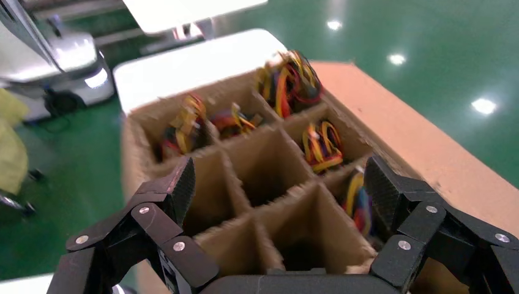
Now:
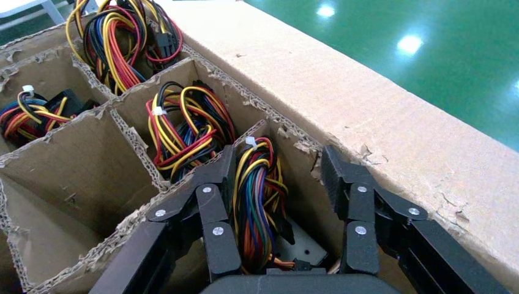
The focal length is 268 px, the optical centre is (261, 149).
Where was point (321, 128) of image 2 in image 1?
[411, 166]
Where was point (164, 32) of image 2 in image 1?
[313, 86]
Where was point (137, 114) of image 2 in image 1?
[293, 132]
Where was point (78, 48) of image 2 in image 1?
[258, 85]
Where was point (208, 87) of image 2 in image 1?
[333, 124]
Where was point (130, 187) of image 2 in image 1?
[265, 176]
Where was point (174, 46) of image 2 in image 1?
[316, 95]
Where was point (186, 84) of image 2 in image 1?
[319, 119]
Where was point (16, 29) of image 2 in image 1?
[138, 37]
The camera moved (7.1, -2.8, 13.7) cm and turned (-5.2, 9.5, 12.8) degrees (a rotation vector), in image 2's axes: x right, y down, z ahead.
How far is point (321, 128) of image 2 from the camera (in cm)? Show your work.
Same point in image 1: (411, 166)
Lens distortion: small
With the camera's turn undone = (411, 166) rotated by (5.2, -9.5, -12.8) degrees = (355, 115)
Parallax in x = 355 - 321 = 34 px
Pixels from centre = 355 - 261 = 94 px
Depth = (focal length * move right - pixels from centre * move ahead) / parallax = (268 * 7.1 - 94 * 13.7) / 34 = (1902.8 - 1287.8) / 34 = 615 / 34 = 18.1 cm
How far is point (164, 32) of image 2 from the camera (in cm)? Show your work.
Same point in image 1: (313, 86)
Lens distortion: small
With the camera's turn undone = (313, 86) rotated by (5.2, -9.5, -12.8) degrees = (251, 56)
Parallax in x = 251 - 164 = 87 px
Pixels from centre = 251 - 261 = -10 px
Depth = (focal length * move right - pixels from centre * move ahead) / parallax = (268 * 7.1 - (-10) * 13.7) / 87 = (1902.8 - (-137)) / 87 = 2039.8 / 87 = 23.4 cm
